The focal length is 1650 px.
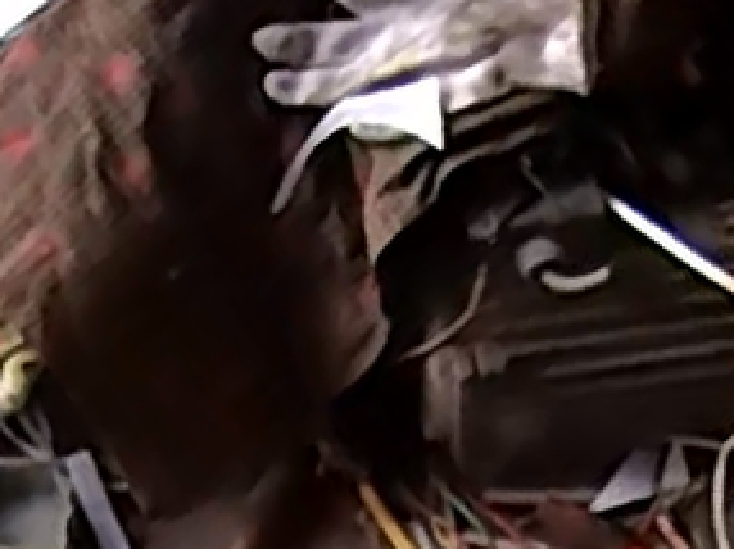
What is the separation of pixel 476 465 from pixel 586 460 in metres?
0.069

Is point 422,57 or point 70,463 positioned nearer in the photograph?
point 422,57

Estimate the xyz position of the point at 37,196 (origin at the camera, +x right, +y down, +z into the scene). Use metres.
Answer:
(-0.184, -0.044, 0.923)

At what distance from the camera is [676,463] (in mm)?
1029

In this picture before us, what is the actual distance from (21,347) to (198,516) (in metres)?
0.189

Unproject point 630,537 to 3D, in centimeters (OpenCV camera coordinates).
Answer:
(16.1, 16.0, 101.2)

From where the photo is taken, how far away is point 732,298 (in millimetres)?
966

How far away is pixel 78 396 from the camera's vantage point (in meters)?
0.932

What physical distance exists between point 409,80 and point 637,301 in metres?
0.185

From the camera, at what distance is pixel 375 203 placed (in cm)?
92.5

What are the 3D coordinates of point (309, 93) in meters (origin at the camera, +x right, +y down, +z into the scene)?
(-0.034, -0.106, 0.965)

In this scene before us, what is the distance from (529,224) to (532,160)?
0.036 metres

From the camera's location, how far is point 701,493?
3.335ft

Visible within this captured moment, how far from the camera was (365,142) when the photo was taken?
93.5cm

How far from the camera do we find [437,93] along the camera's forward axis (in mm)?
928

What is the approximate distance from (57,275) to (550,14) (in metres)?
0.314

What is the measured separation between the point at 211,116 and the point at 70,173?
86 mm

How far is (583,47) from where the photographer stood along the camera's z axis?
0.928 m

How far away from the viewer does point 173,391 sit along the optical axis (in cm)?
95.4
